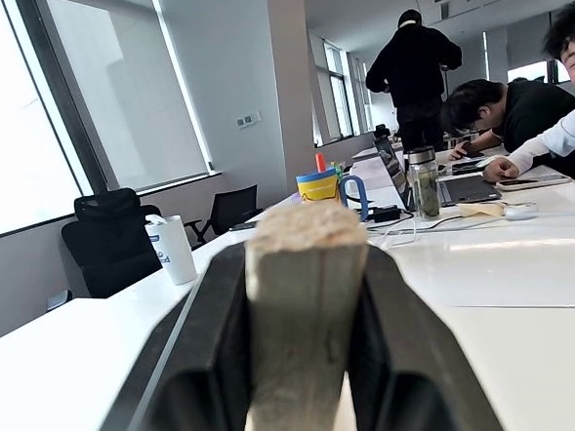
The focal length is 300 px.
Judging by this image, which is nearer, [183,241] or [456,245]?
[456,245]

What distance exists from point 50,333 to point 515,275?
36.17 inches

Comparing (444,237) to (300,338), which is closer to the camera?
(300,338)

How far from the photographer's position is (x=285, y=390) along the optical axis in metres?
0.071

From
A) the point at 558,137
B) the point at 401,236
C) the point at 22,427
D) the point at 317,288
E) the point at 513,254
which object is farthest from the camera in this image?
the point at 558,137

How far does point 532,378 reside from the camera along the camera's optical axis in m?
0.258

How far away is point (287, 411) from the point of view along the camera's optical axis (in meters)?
0.073

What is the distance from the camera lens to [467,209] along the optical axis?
70.9cm

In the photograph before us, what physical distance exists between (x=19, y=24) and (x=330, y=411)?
2.560 metres

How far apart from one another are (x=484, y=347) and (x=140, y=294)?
29.68 inches

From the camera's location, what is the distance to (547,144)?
0.965 meters

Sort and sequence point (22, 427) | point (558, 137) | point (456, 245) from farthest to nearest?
point (558, 137)
point (456, 245)
point (22, 427)

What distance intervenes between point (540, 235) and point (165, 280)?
878 mm

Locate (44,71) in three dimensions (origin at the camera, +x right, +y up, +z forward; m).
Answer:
(-1.444, 0.850, 1.845)

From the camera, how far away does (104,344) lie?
0.542 meters

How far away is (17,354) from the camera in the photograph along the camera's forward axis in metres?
0.590

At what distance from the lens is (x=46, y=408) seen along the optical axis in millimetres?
399

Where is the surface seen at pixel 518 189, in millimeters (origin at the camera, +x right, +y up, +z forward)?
(646, 71, 823)

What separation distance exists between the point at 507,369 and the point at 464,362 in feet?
1.027

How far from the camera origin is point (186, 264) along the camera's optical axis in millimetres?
777

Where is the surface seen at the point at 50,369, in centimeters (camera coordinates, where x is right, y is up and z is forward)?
(-41.1, -26.6, 50.3)

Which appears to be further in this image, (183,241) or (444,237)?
(183,241)

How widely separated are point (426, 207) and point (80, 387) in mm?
795
